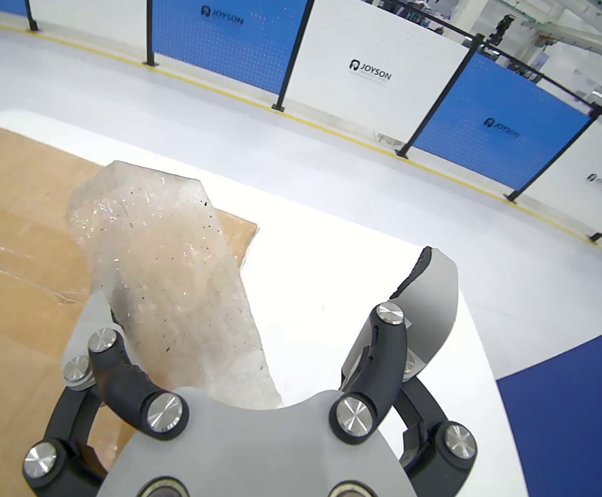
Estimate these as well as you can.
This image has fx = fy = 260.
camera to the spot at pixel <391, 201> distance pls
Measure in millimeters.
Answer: 2158 mm or so.
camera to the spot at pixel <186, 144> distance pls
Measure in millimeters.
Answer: 1707 mm or so.
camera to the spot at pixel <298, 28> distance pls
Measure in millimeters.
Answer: 2231 mm or so.
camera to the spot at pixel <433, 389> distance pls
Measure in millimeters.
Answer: 382 mm or so.
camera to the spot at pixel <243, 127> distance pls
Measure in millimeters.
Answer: 2133 mm or so.
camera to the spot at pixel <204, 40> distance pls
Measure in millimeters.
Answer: 2284 mm or so.
